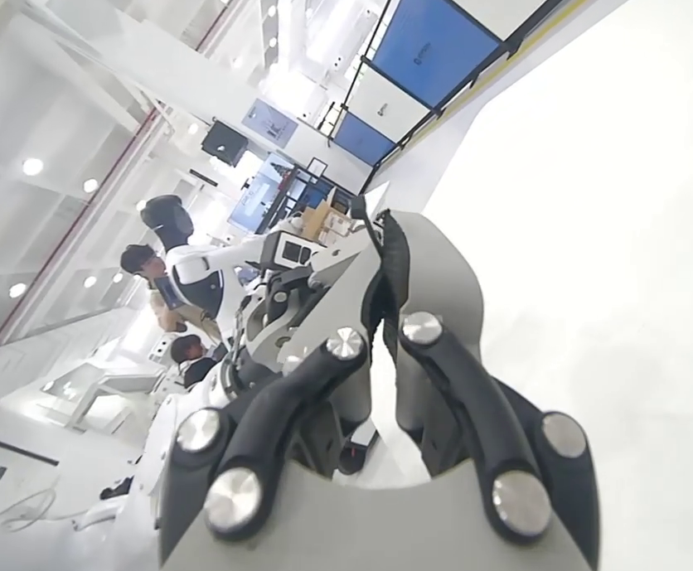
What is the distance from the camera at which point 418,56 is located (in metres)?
3.17

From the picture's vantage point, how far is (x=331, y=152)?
456.2cm

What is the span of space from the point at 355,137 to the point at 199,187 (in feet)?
9.49

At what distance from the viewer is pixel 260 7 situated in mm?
5476

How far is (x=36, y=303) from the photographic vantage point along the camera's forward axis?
554.5 cm

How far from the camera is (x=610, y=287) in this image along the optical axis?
0.760ft

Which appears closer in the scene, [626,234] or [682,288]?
[682,288]

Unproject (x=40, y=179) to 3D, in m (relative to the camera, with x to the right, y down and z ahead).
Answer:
(-3.672, -1.332, 4.863)

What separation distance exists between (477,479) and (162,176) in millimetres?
6945

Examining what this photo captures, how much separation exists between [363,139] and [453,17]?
1.96 metres

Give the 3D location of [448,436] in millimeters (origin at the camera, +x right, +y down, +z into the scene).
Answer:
(23, 31, 81)

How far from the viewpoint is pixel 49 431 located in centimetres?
515.2

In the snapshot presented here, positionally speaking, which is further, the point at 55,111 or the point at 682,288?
the point at 55,111

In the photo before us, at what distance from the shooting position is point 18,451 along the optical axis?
4.91 metres

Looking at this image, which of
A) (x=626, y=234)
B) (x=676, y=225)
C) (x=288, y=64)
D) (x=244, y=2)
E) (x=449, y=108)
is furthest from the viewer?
(x=288, y=64)

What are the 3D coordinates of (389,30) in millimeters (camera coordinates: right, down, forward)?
(414, -2317, 3107)

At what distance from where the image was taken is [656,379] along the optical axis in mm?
182

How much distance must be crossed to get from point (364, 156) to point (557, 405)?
188.83 inches

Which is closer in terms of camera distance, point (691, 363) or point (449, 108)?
point (691, 363)

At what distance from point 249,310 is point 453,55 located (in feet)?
11.37

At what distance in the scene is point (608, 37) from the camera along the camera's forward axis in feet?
1.21

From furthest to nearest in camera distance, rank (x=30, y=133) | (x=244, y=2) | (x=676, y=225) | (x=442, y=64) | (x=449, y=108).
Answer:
(x=244, y=2), (x=30, y=133), (x=449, y=108), (x=442, y=64), (x=676, y=225)

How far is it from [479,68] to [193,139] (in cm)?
451.2
